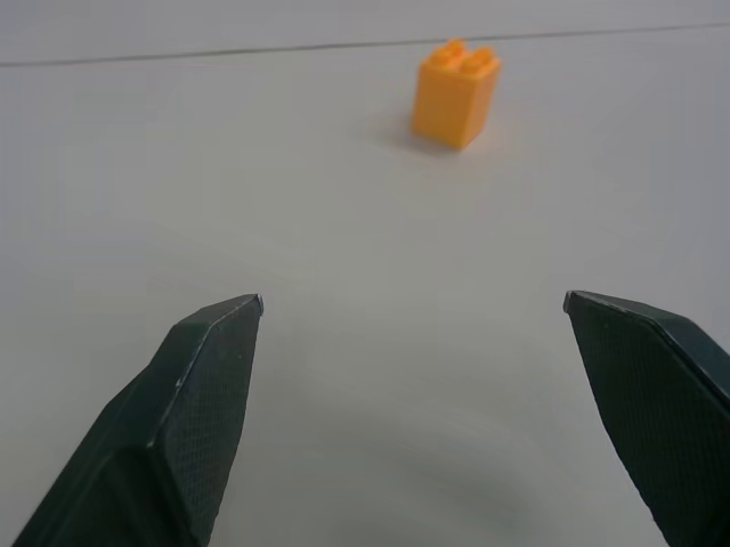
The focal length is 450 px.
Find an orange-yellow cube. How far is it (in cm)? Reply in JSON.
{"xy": [457, 79], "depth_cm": 20.3}
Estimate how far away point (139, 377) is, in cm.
6.3
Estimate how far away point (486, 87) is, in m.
0.209
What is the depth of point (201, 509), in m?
0.065
